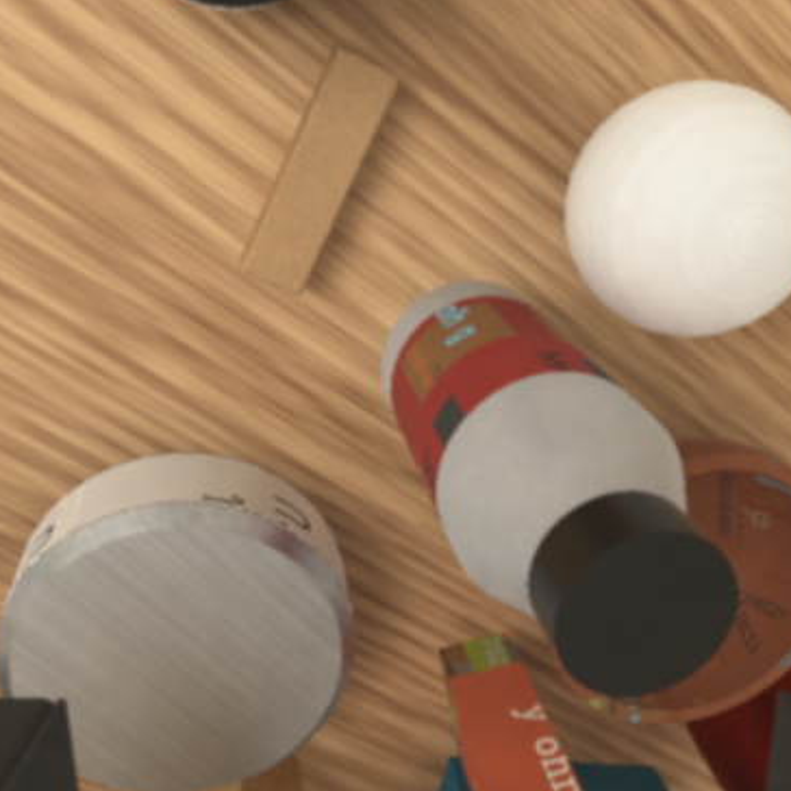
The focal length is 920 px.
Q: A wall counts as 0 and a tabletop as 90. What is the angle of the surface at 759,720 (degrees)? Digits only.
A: 1
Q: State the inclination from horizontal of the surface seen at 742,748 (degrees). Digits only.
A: 89
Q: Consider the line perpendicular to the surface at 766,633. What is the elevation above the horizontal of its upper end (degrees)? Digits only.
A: 12
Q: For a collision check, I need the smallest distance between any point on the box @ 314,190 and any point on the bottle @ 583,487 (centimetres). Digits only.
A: 3
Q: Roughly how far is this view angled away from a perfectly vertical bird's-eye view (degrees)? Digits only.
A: 24
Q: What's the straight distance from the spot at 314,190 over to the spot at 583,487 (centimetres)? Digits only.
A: 10
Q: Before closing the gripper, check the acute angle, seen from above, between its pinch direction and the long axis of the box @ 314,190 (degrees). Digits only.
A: 63
